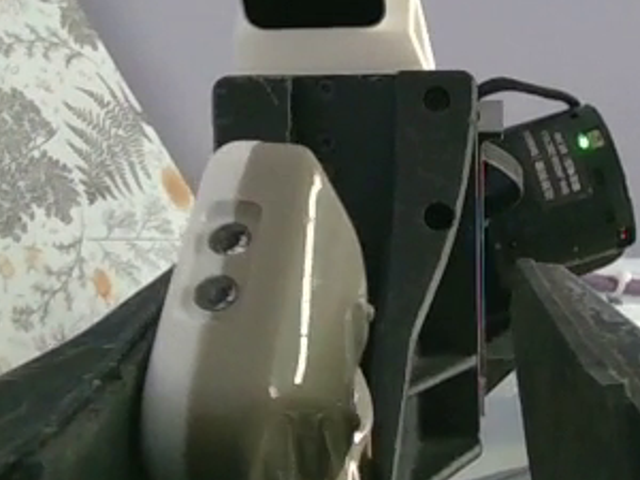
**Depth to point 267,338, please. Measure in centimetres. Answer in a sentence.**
The z-distance from the camera to point 267,338 is 10.8 centimetres.

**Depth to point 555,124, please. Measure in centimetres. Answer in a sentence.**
The z-distance from the camera to point 555,124 is 32.8 centimetres.

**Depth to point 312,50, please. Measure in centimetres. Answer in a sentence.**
The z-distance from the camera to point 312,50 is 26.4 centimetres.

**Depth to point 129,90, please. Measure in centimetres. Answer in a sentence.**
The z-distance from the camera to point 129,90 is 81.7 centimetres.

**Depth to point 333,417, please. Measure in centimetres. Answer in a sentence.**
The z-distance from the camera to point 333,417 is 11.5 centimetres.

